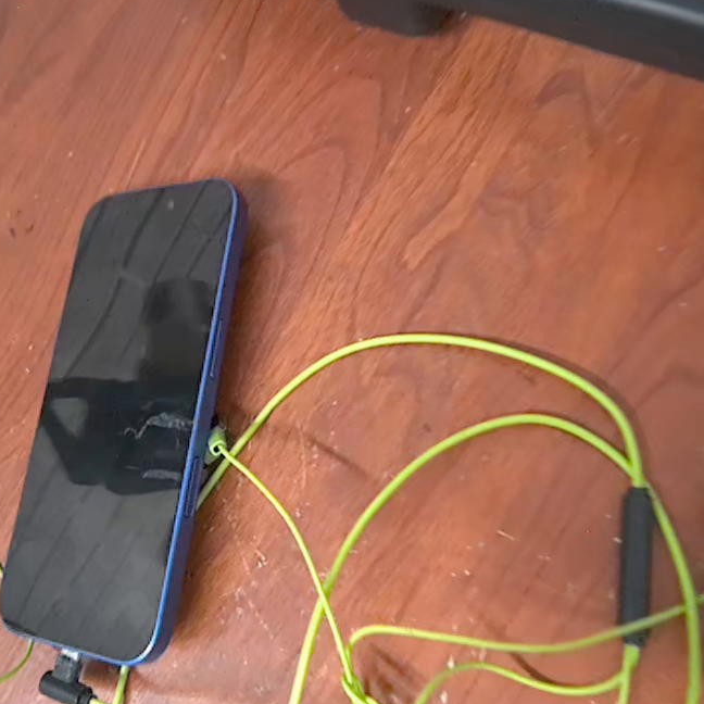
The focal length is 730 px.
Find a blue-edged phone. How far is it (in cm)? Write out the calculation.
Location: (112, 488)
Opposite edges: (77, 653), (171, 186)
Size in the image = sqrt((171 - 77)^2 + (653 - 186)^2) = 476 px
Physical size ≈ 14.3 cm
Depth = focal length * physical size / size in the image = 730 * 14.3 / 476 = 21.9 cm
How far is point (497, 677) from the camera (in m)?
0.193
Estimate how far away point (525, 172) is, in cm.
22.0
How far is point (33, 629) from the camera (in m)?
0.230
